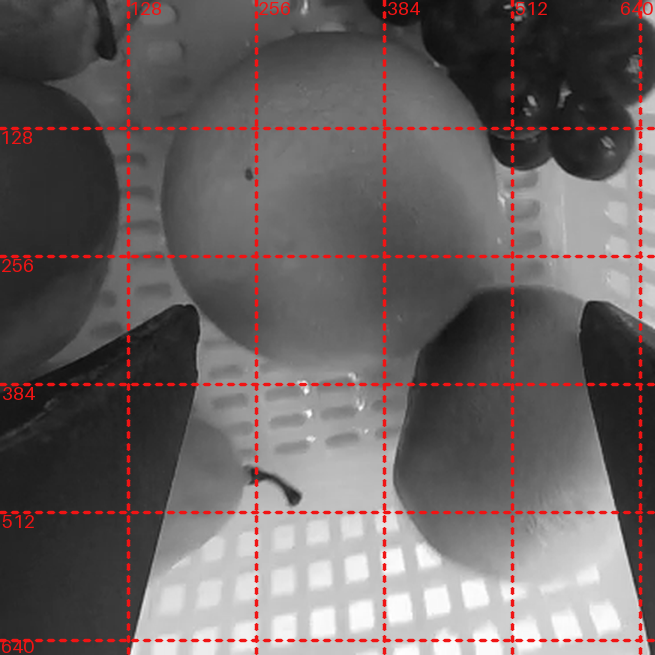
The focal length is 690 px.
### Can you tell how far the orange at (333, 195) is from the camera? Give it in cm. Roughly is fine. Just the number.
13

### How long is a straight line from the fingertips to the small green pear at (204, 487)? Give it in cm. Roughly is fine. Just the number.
8

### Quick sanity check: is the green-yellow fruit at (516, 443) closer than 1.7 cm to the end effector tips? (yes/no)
No.

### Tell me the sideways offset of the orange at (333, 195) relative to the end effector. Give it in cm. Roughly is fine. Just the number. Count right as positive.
-1

